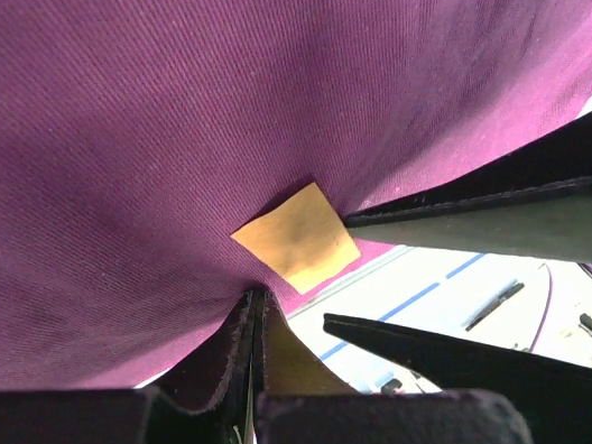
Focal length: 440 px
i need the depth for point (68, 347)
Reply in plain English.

The distance between the camera and point (68, 347) comes out to 101 mm.

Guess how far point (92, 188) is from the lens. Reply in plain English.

Point (92, 188) appears at a camera distance of 70 mm.

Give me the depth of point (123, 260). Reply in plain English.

Point (123, 260) sits 89 mm from the camera.

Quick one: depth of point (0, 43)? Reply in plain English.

Point (0, 43) sits 47 mm from the camera.

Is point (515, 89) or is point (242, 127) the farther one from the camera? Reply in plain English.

Comparing how far point (515, 89) and point (242, 127) are from the camera, the farther is point (515, 89).

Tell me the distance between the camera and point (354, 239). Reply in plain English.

From the lens, point (354, 239) is about 152 mm away.

